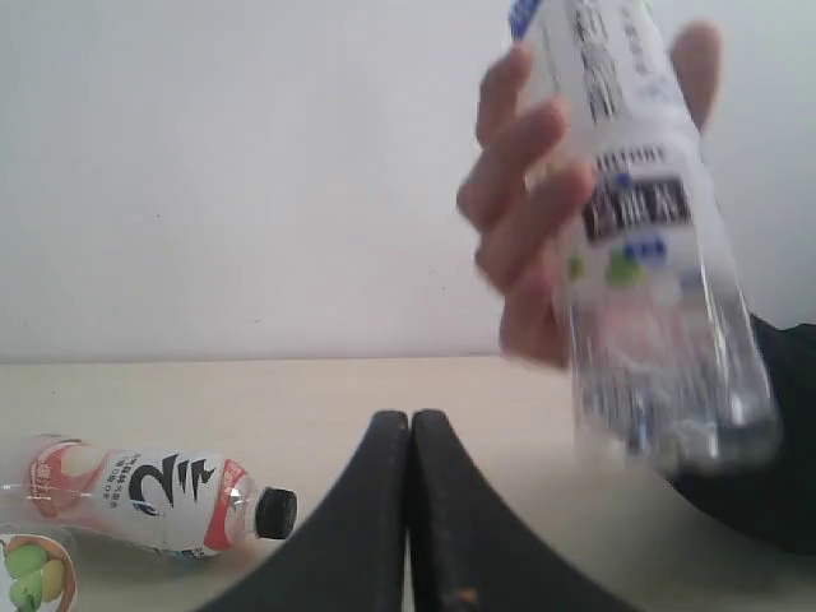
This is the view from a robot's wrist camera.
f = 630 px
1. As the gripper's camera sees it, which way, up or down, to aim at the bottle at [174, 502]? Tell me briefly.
Needs to go down.
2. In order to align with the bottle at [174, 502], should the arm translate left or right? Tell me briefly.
The bottle at [174, 502]? left.
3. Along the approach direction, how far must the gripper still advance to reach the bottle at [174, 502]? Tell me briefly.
Roughly 223 mm ahead of the tips.
